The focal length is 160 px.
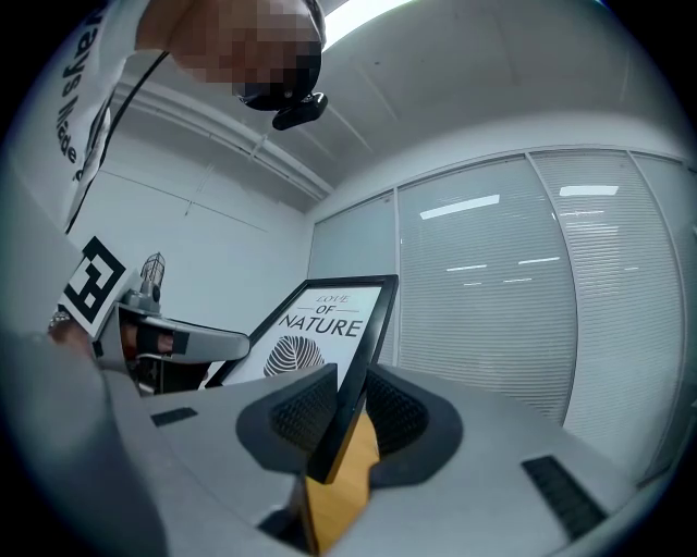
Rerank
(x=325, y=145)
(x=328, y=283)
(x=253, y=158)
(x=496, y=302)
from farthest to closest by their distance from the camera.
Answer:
(x=325, y=145) > (x=253, y=158) > (x=496, y=302) > (x=328, y=283)

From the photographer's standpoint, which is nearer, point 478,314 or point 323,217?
point 478,314

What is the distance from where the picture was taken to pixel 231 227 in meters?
1.485

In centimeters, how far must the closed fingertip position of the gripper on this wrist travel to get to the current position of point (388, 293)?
7.9

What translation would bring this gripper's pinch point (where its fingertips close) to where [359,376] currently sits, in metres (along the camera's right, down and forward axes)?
(0.014, 0.018, 0.004)

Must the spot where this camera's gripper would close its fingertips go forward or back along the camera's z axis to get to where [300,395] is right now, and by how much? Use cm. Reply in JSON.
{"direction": "back", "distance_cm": 3.8}

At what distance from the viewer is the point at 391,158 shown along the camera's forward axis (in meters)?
1.496

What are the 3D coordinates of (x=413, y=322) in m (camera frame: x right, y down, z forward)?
(0.420, 0.287, 1.047)

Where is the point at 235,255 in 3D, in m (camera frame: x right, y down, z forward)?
(-1.192, -0.258, 1.502)

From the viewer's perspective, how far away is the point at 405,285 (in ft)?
3.747

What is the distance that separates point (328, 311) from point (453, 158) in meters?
1.654

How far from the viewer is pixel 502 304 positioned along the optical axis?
0.731 metres

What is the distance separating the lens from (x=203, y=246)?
1259 millimetres

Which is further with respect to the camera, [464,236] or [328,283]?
[464,236]

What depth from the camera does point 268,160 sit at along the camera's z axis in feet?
4.664

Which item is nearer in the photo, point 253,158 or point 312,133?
point 253,158

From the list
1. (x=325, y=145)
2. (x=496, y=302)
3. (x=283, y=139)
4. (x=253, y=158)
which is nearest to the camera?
(x=496, y=302)

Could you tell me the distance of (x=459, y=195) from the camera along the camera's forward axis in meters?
1.005

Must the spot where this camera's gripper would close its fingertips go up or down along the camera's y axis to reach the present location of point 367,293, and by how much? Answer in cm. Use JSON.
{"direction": "up", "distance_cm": 4.0}

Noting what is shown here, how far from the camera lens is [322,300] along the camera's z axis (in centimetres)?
17.4

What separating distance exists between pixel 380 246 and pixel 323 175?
164.0 cm

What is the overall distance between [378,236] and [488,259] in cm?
85.8

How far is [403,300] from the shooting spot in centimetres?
112.7

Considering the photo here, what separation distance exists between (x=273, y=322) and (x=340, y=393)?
10.5 centimetres

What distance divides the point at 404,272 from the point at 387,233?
1.284ft

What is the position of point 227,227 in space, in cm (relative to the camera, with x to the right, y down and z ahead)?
(-129.2, -54.6, 144.8)

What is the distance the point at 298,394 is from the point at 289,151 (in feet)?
8.658
